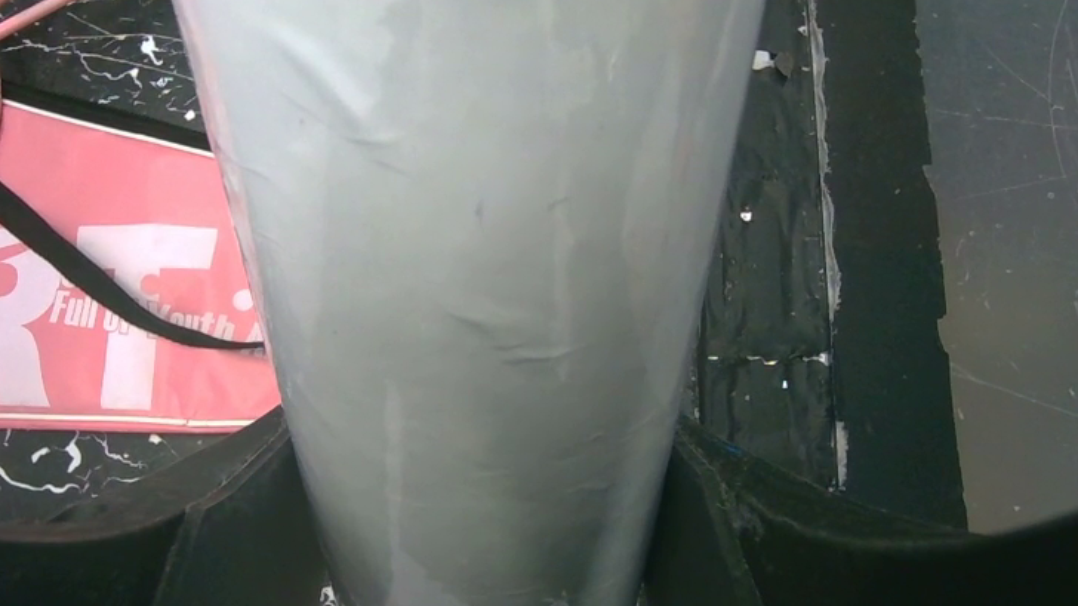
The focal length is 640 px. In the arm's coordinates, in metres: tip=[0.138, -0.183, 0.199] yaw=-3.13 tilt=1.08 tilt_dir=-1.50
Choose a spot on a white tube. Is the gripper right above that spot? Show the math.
White tube: at (470, 108)
Where the gripper would land: (482, 395)
Gap right in the picture ≈ 0.010 m
Gap up in the picture ≈ 0.018 m
Picture right, in the arm's axes = (cos(yaw), sin(yaw)) = (cos(-3.13), sin(-3.13)) = (-1.000, -0.012)
Picture up, in the arm's axes = (-sin(yaw), cos(yaw)) = (0.012, -1.000)
Move = gap right × picture right + gap up × picture up = 0.010 × (-1.000, -0.012) + 0.018 × (0.012, -1.000) = (-0.010, -0.018) m
New position = tip + move = (0.138, -0.183) + (-0.010, -0.018) = (0.128, -0.201) m
Length of the move = √((-0.010)² + (-0.018)²) = 0.021 m
Lined up (within 0.02 m)? 0.021 ≥ 0.02, so no
